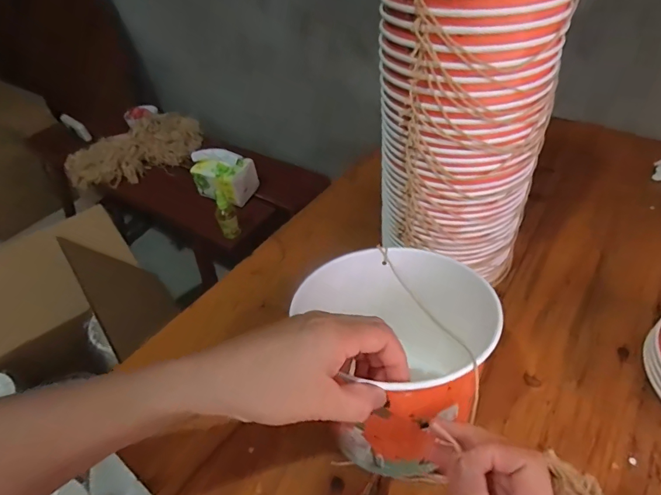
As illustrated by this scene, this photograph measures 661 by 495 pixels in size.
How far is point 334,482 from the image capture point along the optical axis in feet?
1.229

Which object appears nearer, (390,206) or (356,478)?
(356,478)

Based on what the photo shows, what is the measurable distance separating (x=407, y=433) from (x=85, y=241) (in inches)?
36.08

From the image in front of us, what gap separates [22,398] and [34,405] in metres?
0.015

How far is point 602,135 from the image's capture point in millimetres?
699

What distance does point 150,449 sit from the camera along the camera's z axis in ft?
1.317

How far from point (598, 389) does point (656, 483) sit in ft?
0.272

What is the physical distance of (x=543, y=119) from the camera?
38.9cm

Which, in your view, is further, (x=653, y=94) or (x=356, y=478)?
(x=653, y=94)

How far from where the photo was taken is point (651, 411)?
1.273 feet

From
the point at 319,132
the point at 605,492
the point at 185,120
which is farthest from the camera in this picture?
the point at 185,120

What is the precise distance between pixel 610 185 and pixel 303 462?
590 mm

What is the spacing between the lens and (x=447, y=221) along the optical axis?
43.7 centimetres

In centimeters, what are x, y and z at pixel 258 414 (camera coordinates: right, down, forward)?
(-4.0, 9.4, 23.1)

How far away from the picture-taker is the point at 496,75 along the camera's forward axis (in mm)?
338

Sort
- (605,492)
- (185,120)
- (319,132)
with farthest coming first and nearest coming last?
1. (185,120)
2. (319,132)
3. (605,492)

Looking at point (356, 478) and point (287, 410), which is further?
point (356, 478)

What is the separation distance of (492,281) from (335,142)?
0.769 metres

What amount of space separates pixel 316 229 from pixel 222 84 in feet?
2.633

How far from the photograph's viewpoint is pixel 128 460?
39.8 centimetres

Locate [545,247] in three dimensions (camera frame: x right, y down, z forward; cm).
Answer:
(28.6, 0.0, 55.0)

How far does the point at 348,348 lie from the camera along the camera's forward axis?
0.246 metres

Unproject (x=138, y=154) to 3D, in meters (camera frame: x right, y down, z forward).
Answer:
(-0.522, -0.252, 1.122)
